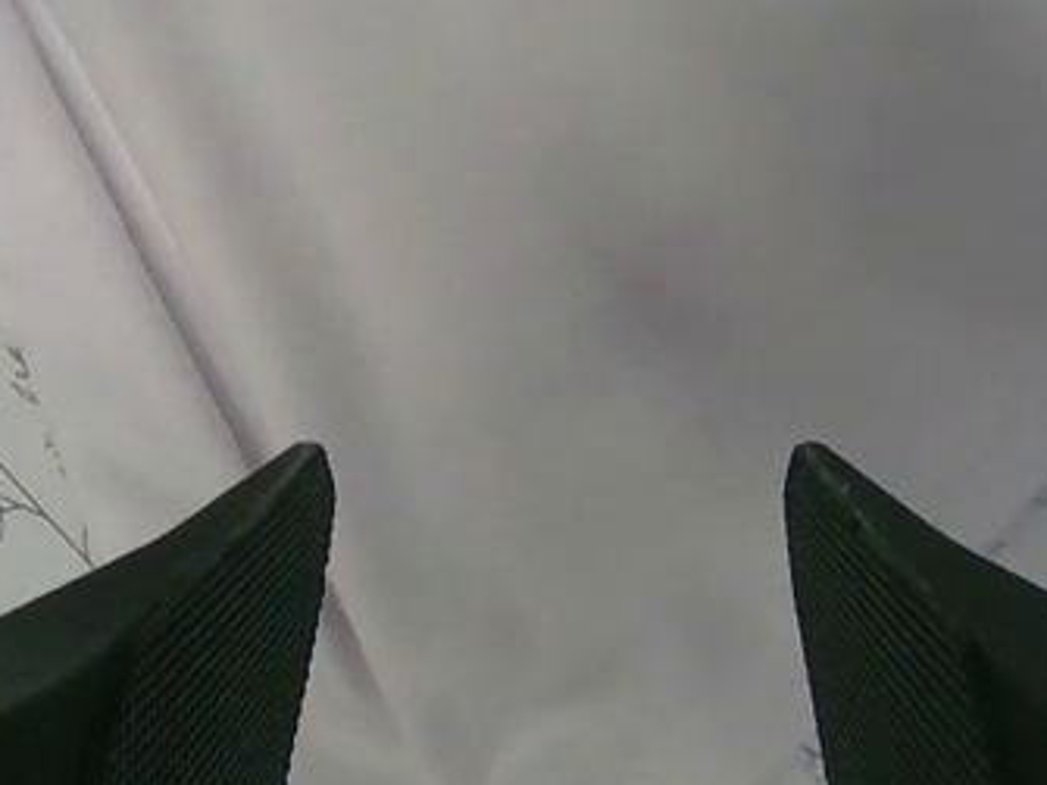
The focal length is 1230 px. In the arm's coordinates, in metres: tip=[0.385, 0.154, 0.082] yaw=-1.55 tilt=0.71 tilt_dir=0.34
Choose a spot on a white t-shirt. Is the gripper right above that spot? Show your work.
White t-shirt: pixel (629, 17)
Spot straight below the gripper: (664, 343)
Error right in the image: about -0.006 m
Error up in the image: about 0.056 m
Image right, in the arm's axes = (cos(yaw), sin(yaw)) = (cos(-1.55), sin(-1.55)) = (0.021, -1.000)
Image up, in the arm's axes = (-sin(yaw), cos(yaw)) = (1.000, 0.021)
Move = error right * image right + error up * image up = -0.006 * (0.021, -1.000) + 0.056 * (1.000, 0.021) = (0.056, 0.007) m
Goal = tip + move = (0.385, 0.154) + (0.056, 0.007) = (0.441, 0.161) m
Distance to move = sqrt(0.056^2 + 0.007^2) = 0.056 m
Lined up (within 0.02 m)? 0.056 >= 0.02, so no
